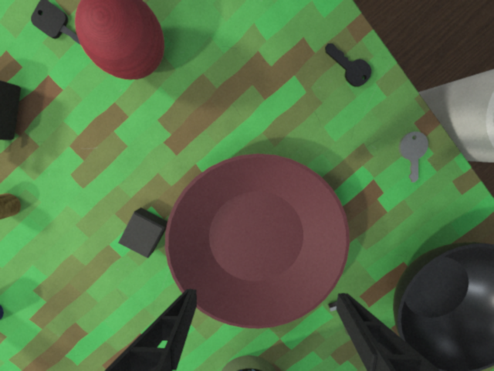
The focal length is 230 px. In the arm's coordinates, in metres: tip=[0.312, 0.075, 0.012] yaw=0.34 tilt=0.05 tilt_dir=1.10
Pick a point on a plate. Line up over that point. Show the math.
Plate: pixel (257, 240)
Going straight down, the gripper lands at: (253, 223)
Offset right in the image ≈ 0.004 m
Offset up in the image ≈ -0.016 m
Image right, in the arm's axes = (cos(yaw), sin(yaw)) = (cos(0.34), sin(0.34)) = (0.943, 0.333)
Image up, in the arm's axes = (-sin(yaw), cos(yaw)) = (-0.333, 0.943)
Move = offset right * image right + offset up * image up = 0.004 * (0.943, 0.333) + (-0.016) * (-0.333, 0.943) = (0.009, -0.014) m
New position = tip + move = (0.312, 0.075) + (0.009, -0.014) = (0.321, 0.061) m
Length of the move = sqrt(0.009^2 + (-0.014)^2) = 0.017 m
Lined up already (within 0.02 m)? 0.017 < 0.02, so yes
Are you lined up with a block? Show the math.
Block: pixel (143, 232)
Going straight down, the gripper lands at: (253, 223)
Offset right in the image ≈ -0.099 m
Offset up in the image ≈ -0.004 m
Image right, in the arm's axes = (cos(yaw), sin(yaw)) = (cos(0.34), sin(0.34)) = (0.943, 0.333)
Image up, in the arm's axes = (-sin(yaw), cos(yaw)) = (-0.333, 0.943)
Move = offset right * image right + offset up * image up = -0.099 * (0.943, 0.333) + (-0.004) * (-0.333, 0.943) = (-0.092, -0.037) m
New position = tip + move = (0.312, 0.075) + (-0.092, -0.037) = (0.220, 0.038) m
Length of the move = sqrt((-0.092)^2 + (-0.037)^2) = 0.099 m
Lined up (within 0.02 m)? 0.099 >= 0.02, so no
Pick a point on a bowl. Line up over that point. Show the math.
Bowl: pixel (449, 306)
Going straight down, the gripper lands at: (253, 223)
Offset right in the image ≈ 0.205 m
Offset up in the image ≈ -0.085 m
Image right, in the arm's axes = (cos(yaw), sin(yaw)) = (cos(0.34), sin(0.34)) = (0.943, 0.333)
Image up, in the arm's axes = (-sin(yaw), cos(yaw)) = (-0.333, 0.943)
Move = offset right * image right + offset up * image up = 0.205 * (0.943, 0.333) + (-0.085) * (-0.333, 0.943) = (0.222, -0.012) m
New position = tip + move = (0.312, 0.075) + (0.222, -0.012) = (0.534, 0.063) m
Length of the move = sqrt(0.222^2 + (-0.012)^2) = 0.222 m
Lined up already (within 0.02 m)? 0.222 >= 0.02, so no
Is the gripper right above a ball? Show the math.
Ball: pixel (120, 36)
Going straight down, the gripper lands at: (253, 223)
Offset right in the image ≈ -0.091 m
Offset up in the image ≈ 0.139 m
Image right, in the arm's axes = (cos(yaw), sin(yaw)) = (cos(0.34), sin(0.34)) = (0.943, 0.333)
Image up, in the arm's axes = (-sin(yaw), cos(yaw)) = (-0.333, 0.943)
Move = offset right * image right + offset up * image up = -0.091 * (0.943, 0.333) + 0.139 * (-0.333, 0.943) = (-0.132, 0.101) m
New position = tip + move = (0.312, 0.075) + (-0.132, 0.101) = (0.180, 0.176) m
Length of the move = sqrt((-0.132)^2 + 0.101^2) = 0.166 m
Lined up (within 0.02 m)? 0.166 >= 0.02, so no
